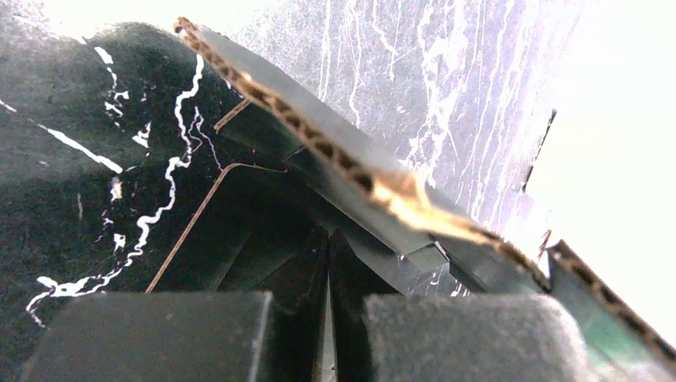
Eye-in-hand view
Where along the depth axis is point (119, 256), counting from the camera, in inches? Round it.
4 inches.
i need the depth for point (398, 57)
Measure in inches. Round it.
6 inches.
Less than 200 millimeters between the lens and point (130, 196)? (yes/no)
Yes.
